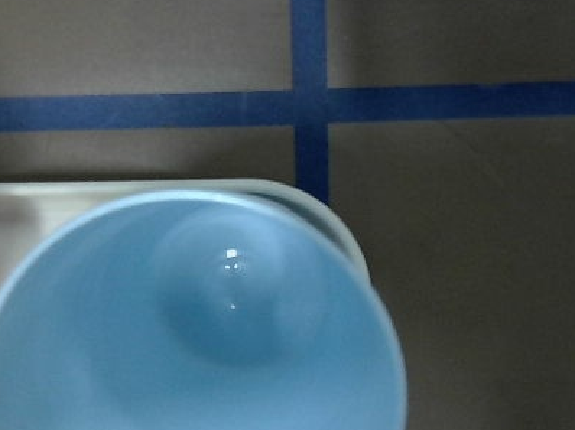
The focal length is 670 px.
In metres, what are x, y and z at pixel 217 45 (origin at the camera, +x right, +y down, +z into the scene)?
(-0.020, -0.048, 0.193)

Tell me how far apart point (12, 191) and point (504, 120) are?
0.14m

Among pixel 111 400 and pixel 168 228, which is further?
pixel 168 228

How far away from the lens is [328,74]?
19.3 cm

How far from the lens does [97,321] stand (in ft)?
0.53

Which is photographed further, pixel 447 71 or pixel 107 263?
pixel 447 71

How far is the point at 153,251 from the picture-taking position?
0.628 ft

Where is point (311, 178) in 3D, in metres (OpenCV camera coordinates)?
(0.007, -0.011, 0.198)

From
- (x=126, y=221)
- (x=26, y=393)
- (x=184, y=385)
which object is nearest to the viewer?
(x=26, y=393)

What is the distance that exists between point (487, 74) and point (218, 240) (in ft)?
0.30

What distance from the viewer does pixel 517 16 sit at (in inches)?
7.44

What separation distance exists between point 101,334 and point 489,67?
12.8 cm

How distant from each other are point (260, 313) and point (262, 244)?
0.02 m

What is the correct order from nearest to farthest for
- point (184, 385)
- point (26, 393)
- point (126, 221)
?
point (26, 393)
point (126, 221)
point (184, 385)

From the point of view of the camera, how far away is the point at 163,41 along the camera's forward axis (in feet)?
0.63

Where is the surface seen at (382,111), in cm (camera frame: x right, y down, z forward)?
(2.8, -3.0, 19.4)

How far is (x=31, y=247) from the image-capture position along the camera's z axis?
201mm

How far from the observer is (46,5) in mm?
193

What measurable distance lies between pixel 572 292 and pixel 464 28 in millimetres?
86

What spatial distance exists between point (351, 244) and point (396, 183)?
24 millimetres

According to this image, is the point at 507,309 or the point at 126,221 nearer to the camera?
the point at 126,221

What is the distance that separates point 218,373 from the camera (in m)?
0.20

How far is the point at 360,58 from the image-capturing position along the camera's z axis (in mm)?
192
